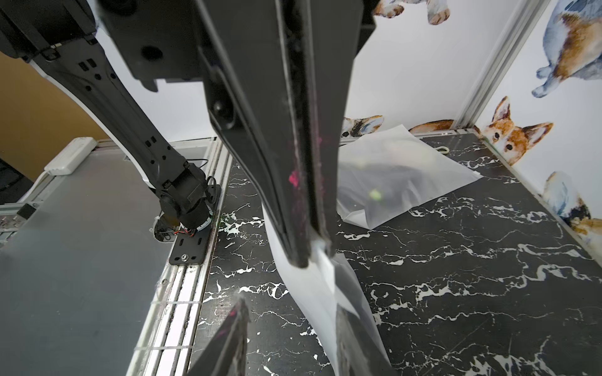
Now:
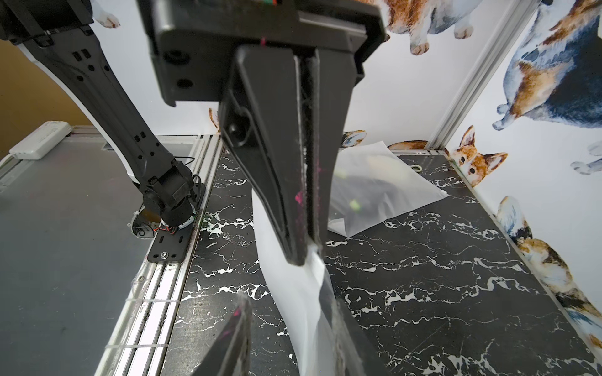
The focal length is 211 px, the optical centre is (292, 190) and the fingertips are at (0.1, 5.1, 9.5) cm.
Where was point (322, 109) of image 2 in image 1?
[316, 57]
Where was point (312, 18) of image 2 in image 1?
out of view
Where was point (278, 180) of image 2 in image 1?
[265, 157]
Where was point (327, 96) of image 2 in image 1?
[321, 36]
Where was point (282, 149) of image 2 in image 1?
[267, 115]
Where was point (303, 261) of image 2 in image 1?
[306, 261]
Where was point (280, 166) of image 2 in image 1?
[266, 138]
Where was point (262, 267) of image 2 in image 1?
[277, 266]
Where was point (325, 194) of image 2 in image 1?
[331, 173]
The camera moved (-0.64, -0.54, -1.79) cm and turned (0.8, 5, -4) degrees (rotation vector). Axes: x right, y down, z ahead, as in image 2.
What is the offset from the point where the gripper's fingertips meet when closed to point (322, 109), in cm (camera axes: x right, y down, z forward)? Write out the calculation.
Match in image 1: (316, 57)
Lens distortion: small
Corrected for the turn = (316, 57) rotated by (-0.8, -5, 4) degrees = (306, 63)
Parallax in y = 63 − 109 = -46 px
Pixels from centre = 63 − 190 = -127 px
Depth = (focal length × move down − pixels from centre × move ahead) ÷ parallax = (211 × (-0.54) − (-127) × (-1.79)) ÷ (-46) = (-113.94 − 227.33) ÷ (-46) = -341.27 ÷ (-46) = 7.4 cm
Right of the camera ≈ 1.0 cm
Down from the camera ≈ -2.7 cm
Offset = (right, down, depth) − fingertips = (1.0, -2.7, 7.4) − (0.1, 5.1, 9.5) = (0.9, -7.8, -2.1) cm
Is that point where the fingertips would close? no
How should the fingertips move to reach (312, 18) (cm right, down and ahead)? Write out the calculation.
Match in image 1: out of view, so can't triangulate
Depth ≈ 8.3 cm
Right of the camera ≈ 0.8 cm
Down from the camera ≈ -6.3 cm
Offset = (right, down, depth) − fingertips = (0.8, -6.3, 8.3) − (0.1, 5.1, 9.5) = (0.7, -11.4, -1.2) cm
Is that point where the fingertips would close? no
